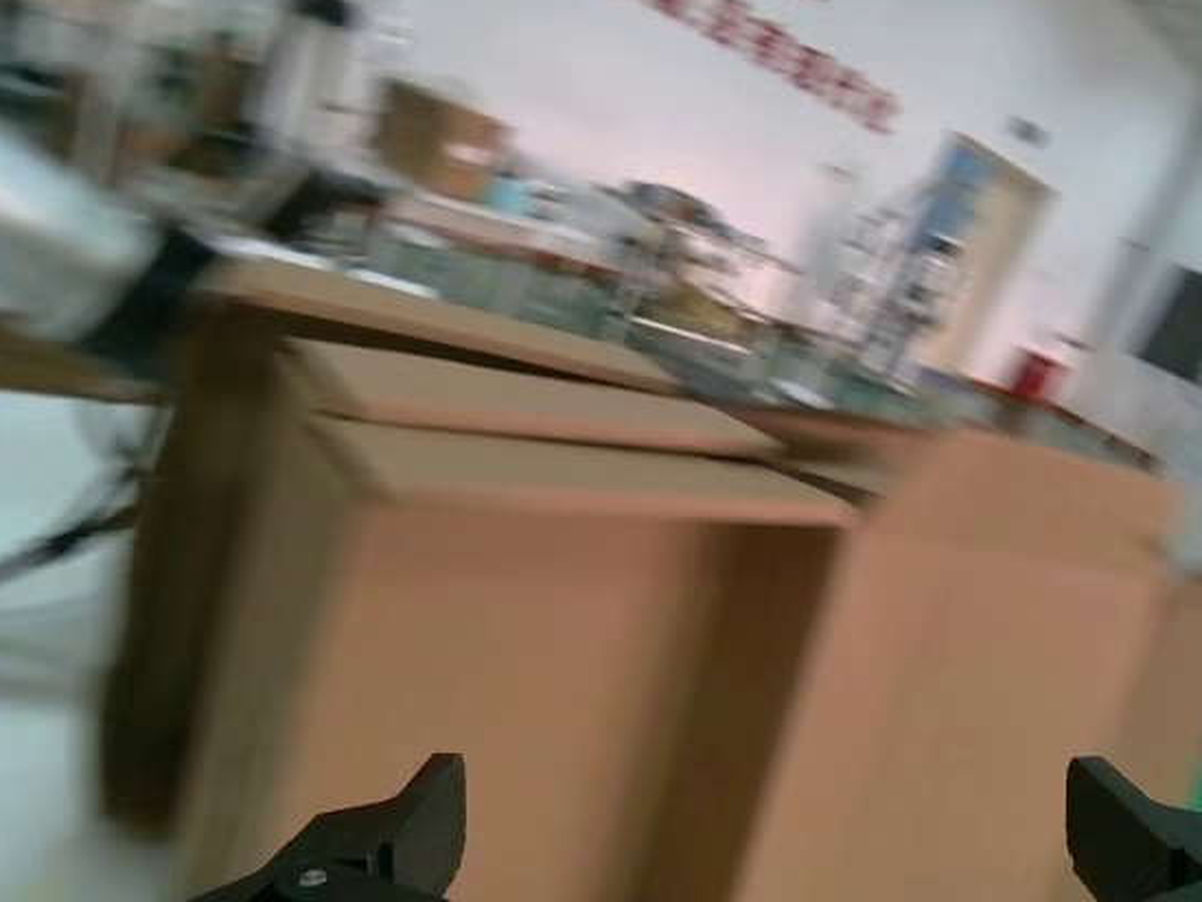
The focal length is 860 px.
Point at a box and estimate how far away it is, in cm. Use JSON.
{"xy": [438, 143], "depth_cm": 269.9}
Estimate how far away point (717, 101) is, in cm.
550.3
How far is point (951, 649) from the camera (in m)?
0.36
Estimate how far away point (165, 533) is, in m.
0.35
